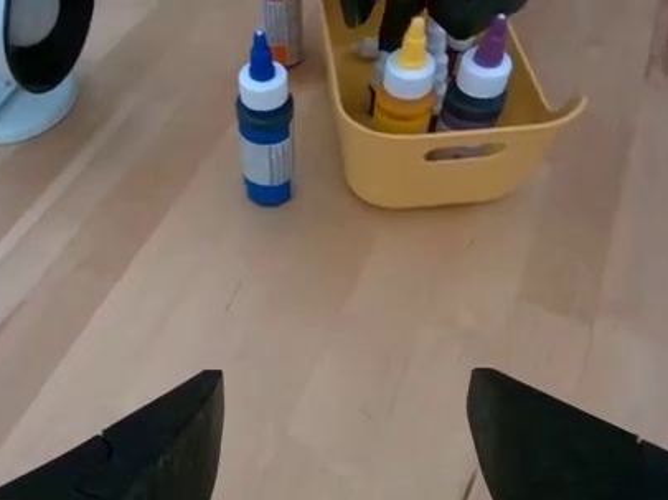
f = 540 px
> Relative to the gripper's current aim, how far over and up or down is the bottle @ (266,99)? Tell me briefly.
To aim the arm at the bottle @ (266,99), jog it 21 mm left and 60 mm up.
> how much further does the gripper need to advance to be level with the bottle @ (266,99)
Tell me briefly.
The approach depth from the fingertips to the bottle @ (266,99) is about 219 mm.
